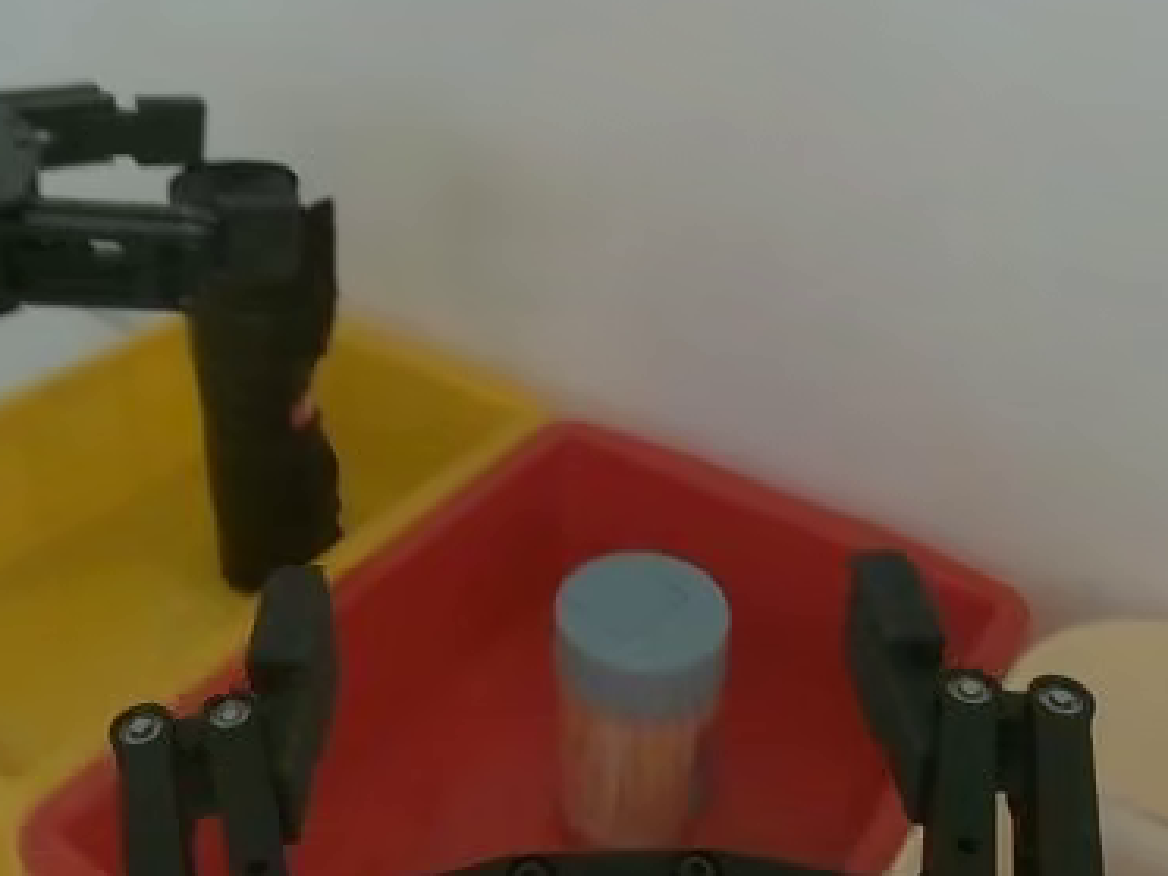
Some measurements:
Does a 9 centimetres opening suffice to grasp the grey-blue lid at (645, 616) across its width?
yes
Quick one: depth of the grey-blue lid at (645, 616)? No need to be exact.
about 34 centimetres
